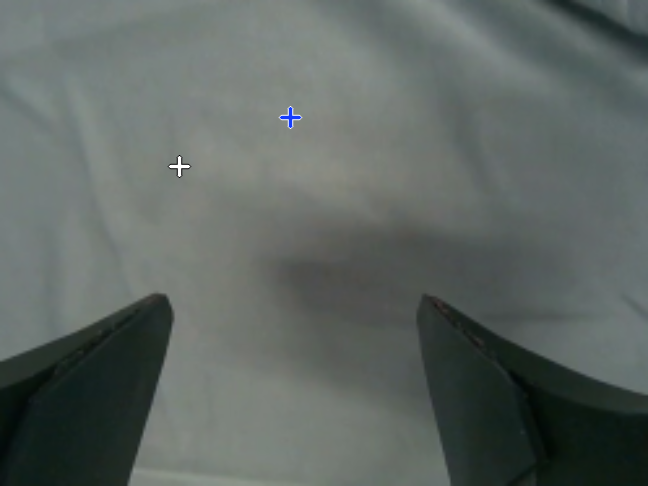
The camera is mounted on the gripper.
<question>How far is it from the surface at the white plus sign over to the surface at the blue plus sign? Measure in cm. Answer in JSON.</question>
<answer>{"answer_cm": 5.7}</answer>
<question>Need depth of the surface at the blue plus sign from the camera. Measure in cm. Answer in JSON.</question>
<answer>{"answer_cm": 18.5}</answer>
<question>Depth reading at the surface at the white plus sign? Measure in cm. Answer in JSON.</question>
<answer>{"answer_cm": 20.5}</answer>
